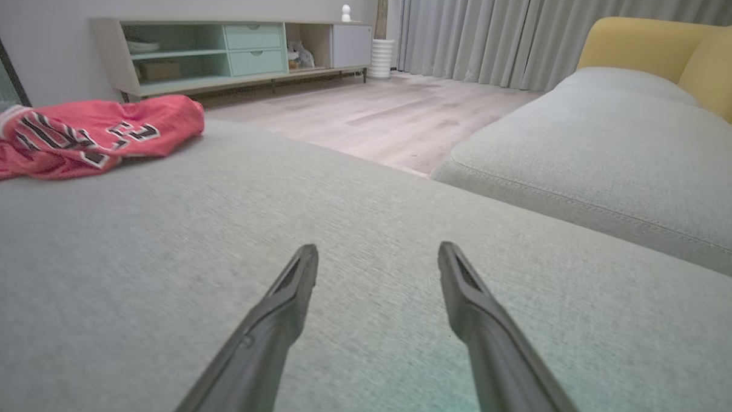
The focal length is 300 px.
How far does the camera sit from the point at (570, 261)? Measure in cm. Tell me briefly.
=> The camera is separated from the point at (570, 261) by 19.2 cm.
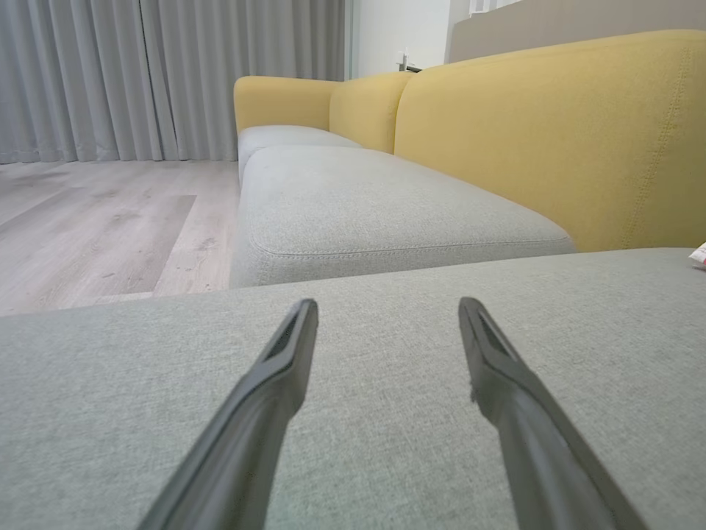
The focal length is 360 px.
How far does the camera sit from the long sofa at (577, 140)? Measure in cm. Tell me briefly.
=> The camera is separated from the long sofa at (577, 140) by 64.9 cm.
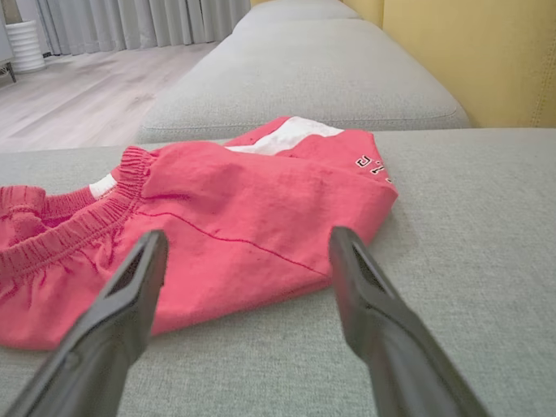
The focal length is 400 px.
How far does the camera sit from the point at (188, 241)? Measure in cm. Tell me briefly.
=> The camera is separated from the point at (188, 241) by 22.9 cm.
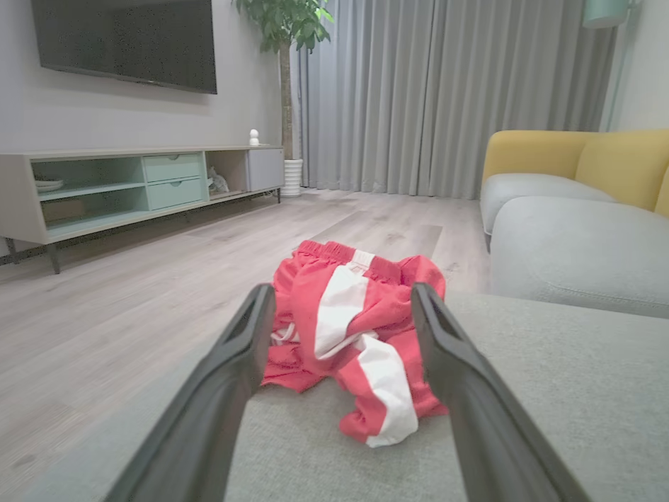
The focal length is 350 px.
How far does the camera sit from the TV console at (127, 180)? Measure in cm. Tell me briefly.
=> The camera is separated from the TV console at (127, 180) by 189.7 cm.
